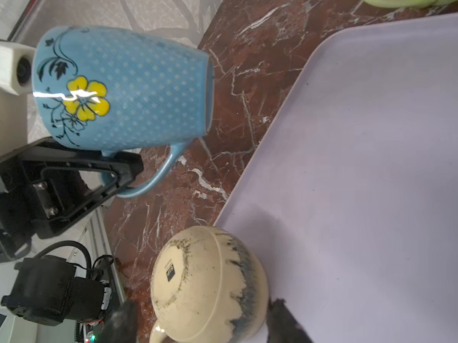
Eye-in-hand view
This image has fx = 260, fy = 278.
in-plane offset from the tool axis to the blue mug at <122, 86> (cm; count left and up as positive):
(4.2, 5.8)
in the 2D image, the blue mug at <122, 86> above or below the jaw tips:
above
